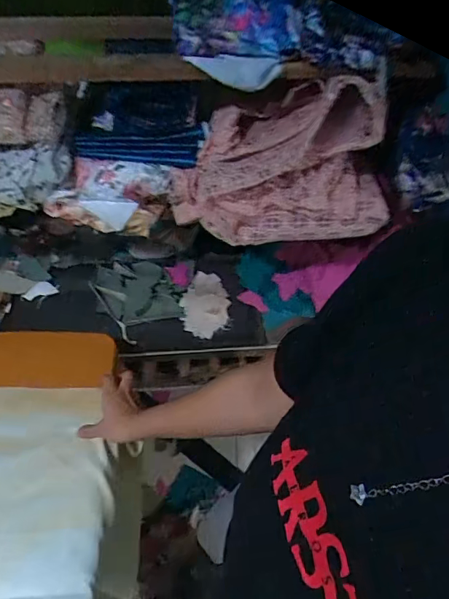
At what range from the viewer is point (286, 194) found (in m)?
0.643

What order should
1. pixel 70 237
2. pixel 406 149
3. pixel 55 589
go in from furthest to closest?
pixel 70 237 > pixel 406 149 > pixel 55 589

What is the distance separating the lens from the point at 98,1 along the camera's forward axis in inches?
21.69

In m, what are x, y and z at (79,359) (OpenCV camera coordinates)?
(-0.257, 0.107, 0.772)

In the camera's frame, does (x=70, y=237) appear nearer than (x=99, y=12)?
No

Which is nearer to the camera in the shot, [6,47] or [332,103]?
[332,103]

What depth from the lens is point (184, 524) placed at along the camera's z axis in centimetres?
122.9

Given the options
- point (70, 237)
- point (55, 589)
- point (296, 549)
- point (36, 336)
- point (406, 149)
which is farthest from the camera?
point (70, 237)

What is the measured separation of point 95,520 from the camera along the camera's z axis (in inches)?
22.46

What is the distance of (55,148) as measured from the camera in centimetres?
61.6

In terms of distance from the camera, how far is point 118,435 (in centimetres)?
59.2

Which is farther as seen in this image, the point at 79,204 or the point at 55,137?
the point at 79,204

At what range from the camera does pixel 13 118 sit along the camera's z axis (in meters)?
0.572

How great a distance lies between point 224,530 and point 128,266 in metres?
0.564

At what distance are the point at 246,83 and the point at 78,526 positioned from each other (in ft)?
1.996

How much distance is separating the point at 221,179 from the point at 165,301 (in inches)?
13.54

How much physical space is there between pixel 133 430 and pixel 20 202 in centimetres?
38.3

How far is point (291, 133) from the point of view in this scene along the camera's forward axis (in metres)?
0.620

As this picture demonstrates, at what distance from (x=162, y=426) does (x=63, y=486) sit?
6.79 inches

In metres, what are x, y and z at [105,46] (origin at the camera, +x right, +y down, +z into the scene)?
(-0.168, -0.357, 0.611)

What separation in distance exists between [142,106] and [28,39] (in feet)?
0.608

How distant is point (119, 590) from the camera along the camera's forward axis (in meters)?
1.112

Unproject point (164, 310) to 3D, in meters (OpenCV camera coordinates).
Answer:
(-0.123, 0.023, 0.887)
